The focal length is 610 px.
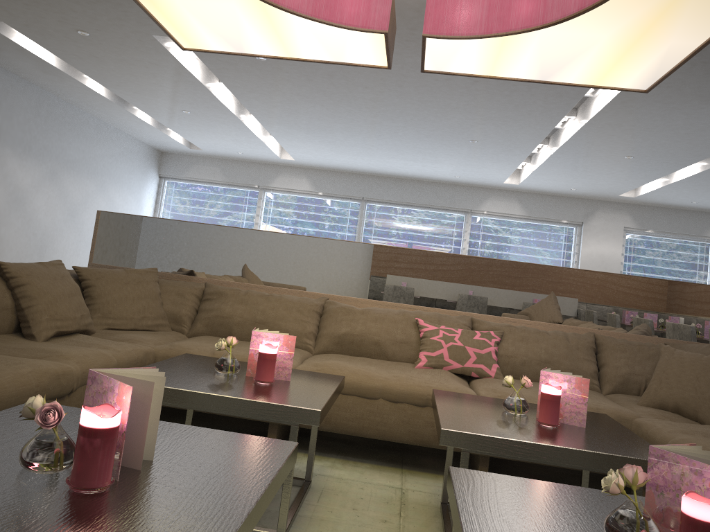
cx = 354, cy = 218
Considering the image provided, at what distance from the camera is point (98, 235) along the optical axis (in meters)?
3.72

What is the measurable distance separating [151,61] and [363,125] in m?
2.39

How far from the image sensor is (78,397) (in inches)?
85.3

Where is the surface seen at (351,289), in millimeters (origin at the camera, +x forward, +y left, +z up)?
(3545, 22, -417)

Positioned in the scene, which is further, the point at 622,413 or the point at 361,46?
the point at 361,46

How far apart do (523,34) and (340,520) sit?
2.01 metres

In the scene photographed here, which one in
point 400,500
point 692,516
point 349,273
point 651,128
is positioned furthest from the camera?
point 651,128

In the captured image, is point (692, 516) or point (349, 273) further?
point (349, 273)

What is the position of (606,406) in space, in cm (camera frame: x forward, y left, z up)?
(259, -106, -80)

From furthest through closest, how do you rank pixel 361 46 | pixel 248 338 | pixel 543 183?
pixel 543 183 → pixel 248 338 → pixel 361 46

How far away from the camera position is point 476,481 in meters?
1.29

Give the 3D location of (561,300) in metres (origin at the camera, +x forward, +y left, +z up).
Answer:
(3.43, -1.16, -0.46)

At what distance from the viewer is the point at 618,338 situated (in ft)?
11.1

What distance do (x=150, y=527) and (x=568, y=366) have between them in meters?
2.57

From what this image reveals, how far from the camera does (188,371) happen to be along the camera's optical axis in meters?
2.10

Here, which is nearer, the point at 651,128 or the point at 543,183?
the point at 651,128

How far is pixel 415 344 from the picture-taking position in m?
3.12

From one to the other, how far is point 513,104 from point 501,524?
4.82 metres

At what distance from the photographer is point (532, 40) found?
2.63 metres

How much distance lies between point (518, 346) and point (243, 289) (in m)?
1.58

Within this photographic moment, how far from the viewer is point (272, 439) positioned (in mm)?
1411

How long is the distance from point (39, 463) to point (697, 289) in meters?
3.37

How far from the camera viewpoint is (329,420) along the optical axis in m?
2.65
